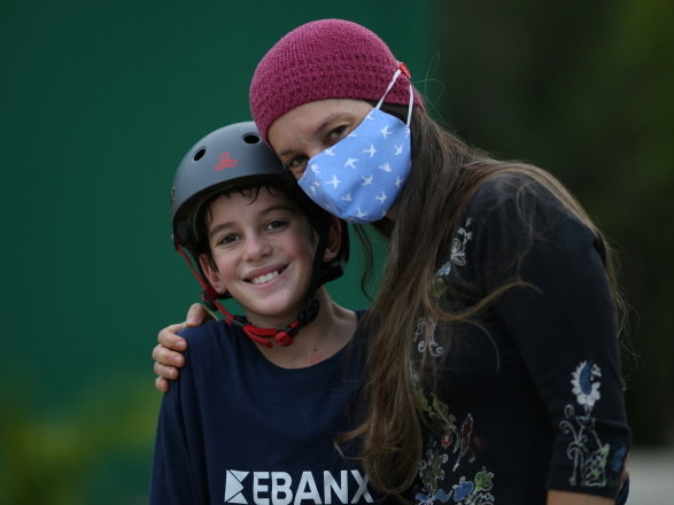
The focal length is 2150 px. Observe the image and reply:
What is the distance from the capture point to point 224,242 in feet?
22.6

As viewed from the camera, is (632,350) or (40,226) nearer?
(632,350)

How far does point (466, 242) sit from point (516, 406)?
43 centimetres

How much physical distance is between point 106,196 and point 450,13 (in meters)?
18.0

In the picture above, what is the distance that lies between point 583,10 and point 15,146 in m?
16.0

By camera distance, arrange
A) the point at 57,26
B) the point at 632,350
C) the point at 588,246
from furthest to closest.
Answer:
the point at 57,26
the point at 632,350
the point at 588,246

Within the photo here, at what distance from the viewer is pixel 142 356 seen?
13570 mm

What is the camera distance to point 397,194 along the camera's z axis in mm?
5763

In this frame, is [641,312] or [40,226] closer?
[40,226]

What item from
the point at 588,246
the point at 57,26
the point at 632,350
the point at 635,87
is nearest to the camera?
the point at 588,246

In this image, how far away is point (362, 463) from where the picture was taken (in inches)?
245

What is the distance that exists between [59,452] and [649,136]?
11.2m

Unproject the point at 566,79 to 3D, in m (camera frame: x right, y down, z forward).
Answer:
(2.96, -2.23, 27.82)

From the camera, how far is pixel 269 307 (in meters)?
6.70

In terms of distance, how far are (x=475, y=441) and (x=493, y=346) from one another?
30cm

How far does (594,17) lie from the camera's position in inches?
1088

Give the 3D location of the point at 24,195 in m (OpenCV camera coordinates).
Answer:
(-1.92, -0.35, 13.21)

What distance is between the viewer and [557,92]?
28.0 meters

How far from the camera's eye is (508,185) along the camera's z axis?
17.0 ft

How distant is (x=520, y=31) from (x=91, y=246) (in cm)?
1704

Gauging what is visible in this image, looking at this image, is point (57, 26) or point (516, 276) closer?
point (516, 276)

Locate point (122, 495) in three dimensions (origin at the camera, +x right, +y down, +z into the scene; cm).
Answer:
(-132, 150, 1326)

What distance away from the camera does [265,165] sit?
6.73 m
